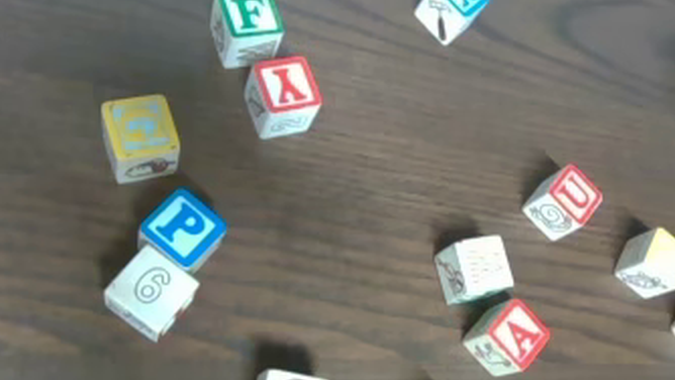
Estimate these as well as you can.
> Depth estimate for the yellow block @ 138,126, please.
Approximately 31.1 cm
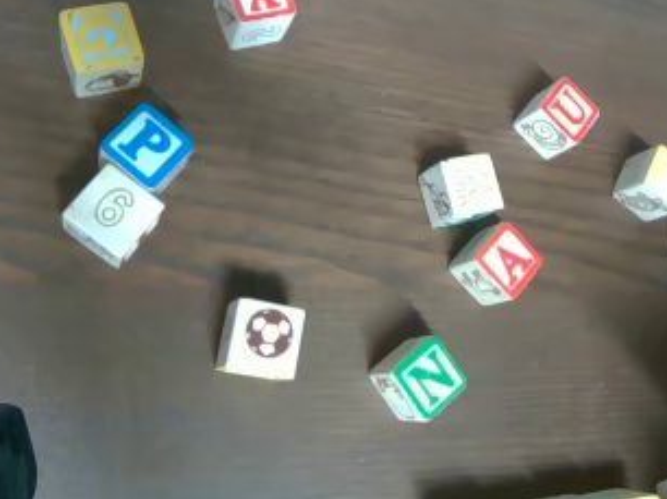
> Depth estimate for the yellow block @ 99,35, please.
Approximately 31.1 cm
